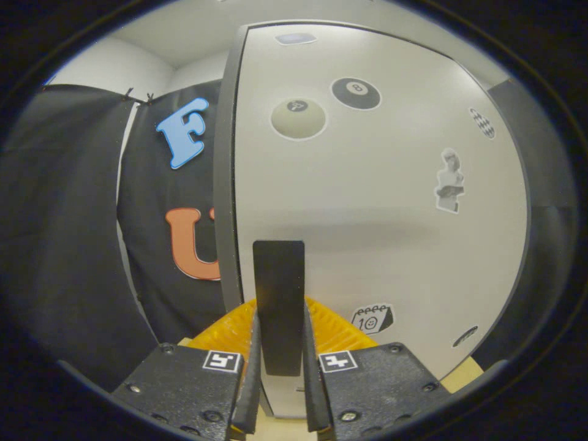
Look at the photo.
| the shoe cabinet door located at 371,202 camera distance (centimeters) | 16.1 |
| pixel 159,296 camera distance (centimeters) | 64.8 |
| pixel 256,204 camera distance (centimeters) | 16.8 |
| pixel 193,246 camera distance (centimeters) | 67.2 |
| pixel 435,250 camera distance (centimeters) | 15.6 |
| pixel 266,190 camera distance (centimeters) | 16.8 |
